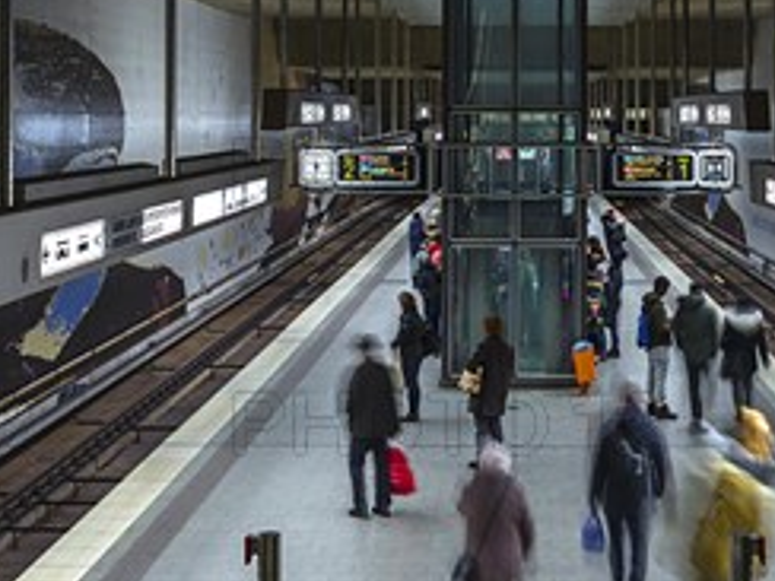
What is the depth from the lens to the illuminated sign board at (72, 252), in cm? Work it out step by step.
Opposite edges: (39, 257), (106, 239)
Actual size across the line of sight ~ 23.8 cm
Size in the image = sqrt((106 - 39)**2 + (257 - 239)**2) = 69 px
Focal length ~ 1480 px
Depth = focal length * actual size / size in the image = 1480 * 23.8 / 69 = 510.5 cm
